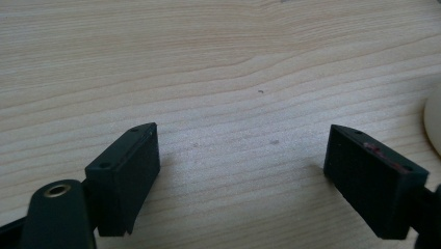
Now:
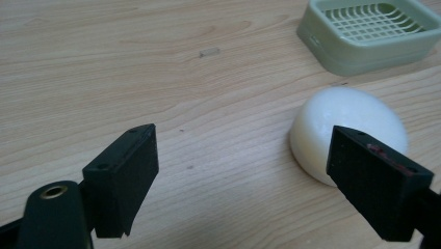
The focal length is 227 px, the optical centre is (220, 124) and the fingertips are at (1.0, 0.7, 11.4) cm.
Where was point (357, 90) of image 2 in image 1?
out of view
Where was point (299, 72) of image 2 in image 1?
[423, 28]
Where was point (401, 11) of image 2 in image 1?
out of view
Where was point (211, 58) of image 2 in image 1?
[297, 4]
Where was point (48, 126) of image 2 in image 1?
[91, 69]
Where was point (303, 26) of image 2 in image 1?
out of view
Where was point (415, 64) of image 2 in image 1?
out of view
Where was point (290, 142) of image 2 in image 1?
[424, 124]
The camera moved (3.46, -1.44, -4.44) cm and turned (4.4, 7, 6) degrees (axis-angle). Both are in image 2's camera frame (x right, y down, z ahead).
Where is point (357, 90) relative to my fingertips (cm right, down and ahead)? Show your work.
Same point in image 1: out of view, so can't triangulate
Estimated depth ≈ 15.4 cm
Right of the camera = (x − centre x) × depth / focal length = (357 − 220) × 15.4 / 227 = 9.3 cm
Down from the camera = (y − centre y) × depth / focal length = (90 − 124) × 15.4 / 227 = -2.3 cm
Offset = (right, down, depth) − fingertips = (9.3, -2.3, 15.4) − (1.0, 0.7, 11.4) = (8.3, -3.0, 4.0) cm
Is that point where the fingertips would close? no
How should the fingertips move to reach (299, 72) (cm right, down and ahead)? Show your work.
Same point in image 1: (423, 28)
Lens distortion: small
Corrected for the turn = (423, 28) rotated by (-4.4, -7, -6) degrees = (364, 39)
Disparity in x = 364 − 299 = 65 px
Pixels from centre = 364 − 220 = 144 px
Depth = (focal length × move right − pixels from centre × move ahead) / disparity = (227 × 3.46 − 144 × (-4.44)) / 65 = (785.42 − (-639.36)) / 65 = 1424.78 / 65 = 21.9 cm
Right of the camera = (x − centre x) × depth / focal length = (299 − 220) × 21.9 / 227 = 7.6 cm
Down from the camera = (y − centre y) × depth / focal length = (72 − 124) × 21.9 / 227 = -5.0 cm
Offset = (right, down, depth) − fingertips = (7.6, -5.0, 21.9) − (1.0, 0.7, 11.4) = (6.6, -5.7, 10.5) cm
Is that point where the fingertips would close? no
